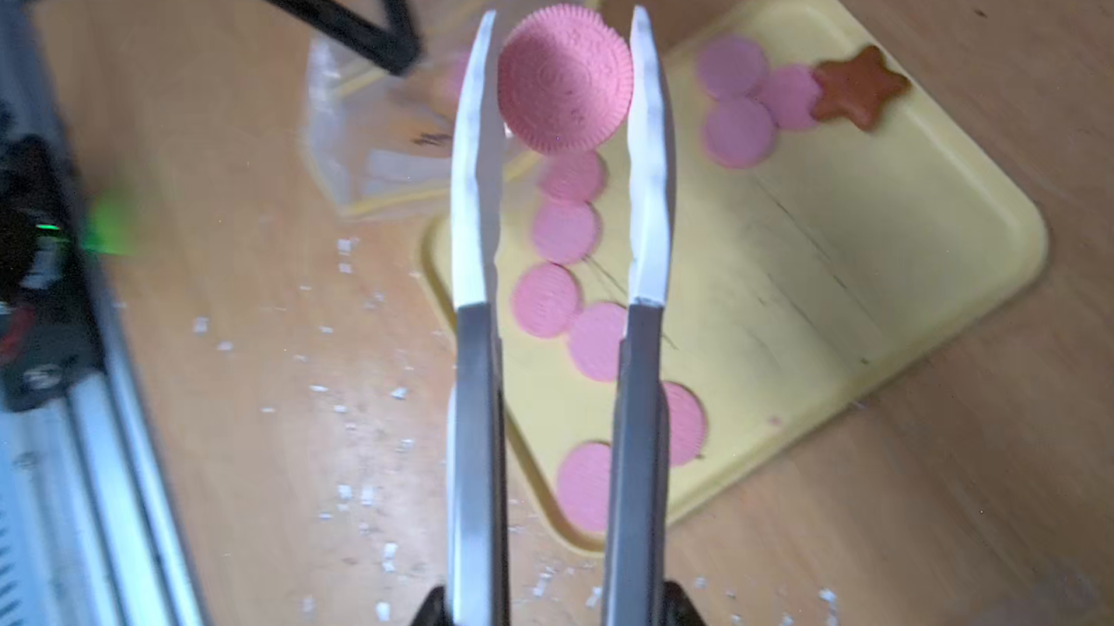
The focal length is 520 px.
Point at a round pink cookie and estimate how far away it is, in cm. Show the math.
Pixel: (737, 126)
Edges: (702, 132), (775, 132)
Apparent size = 775 − 702 = 73 px
Actual size ≈ 4.3 cm
Distance from the camera = focal length × actual size / apparent size = 520 × 4.3 / 73 = 30.6 cm
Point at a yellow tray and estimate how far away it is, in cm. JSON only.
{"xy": [841, 252], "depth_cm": 29.8}
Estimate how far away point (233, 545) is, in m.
0.311
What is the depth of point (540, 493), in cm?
28.8
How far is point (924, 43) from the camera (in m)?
0.323
